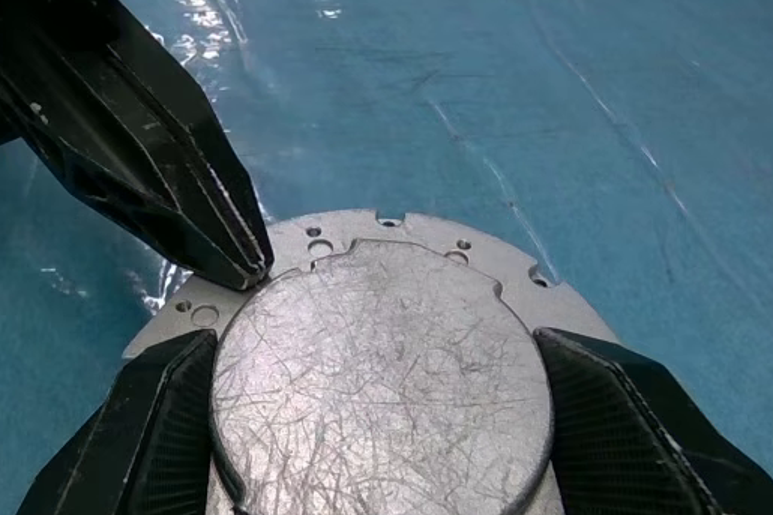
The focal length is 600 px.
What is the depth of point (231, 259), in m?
0.100
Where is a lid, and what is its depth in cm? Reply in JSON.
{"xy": [384, 412], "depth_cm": 8.8}
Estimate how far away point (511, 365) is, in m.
0.093
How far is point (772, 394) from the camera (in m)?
0.142
